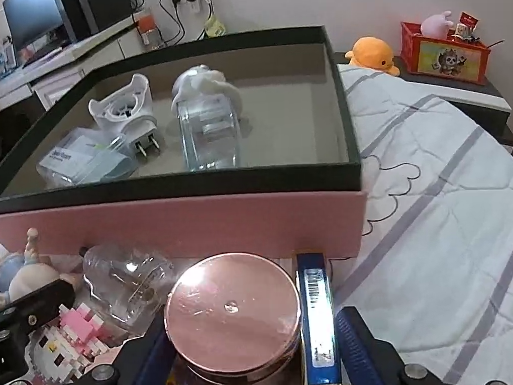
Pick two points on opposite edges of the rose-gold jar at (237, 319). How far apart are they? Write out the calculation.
Actual span ≈ 4.4 cm
Edges: (165, 319), (299, 319)
Span in the image = 299 - 165 = 134 px
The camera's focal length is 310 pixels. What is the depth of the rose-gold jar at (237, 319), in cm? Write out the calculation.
Depth = focal length · actual span / span in the image = 310 · 4.4 / 134 = 10.2 cm
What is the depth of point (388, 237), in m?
0.159
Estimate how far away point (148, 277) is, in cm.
15.8
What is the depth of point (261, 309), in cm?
9.9
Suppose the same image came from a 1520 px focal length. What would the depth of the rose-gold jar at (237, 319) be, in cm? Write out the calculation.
Depth = focal length · actual span / span in the image = 1520 · 4.4 / 134 = 49.9 cm
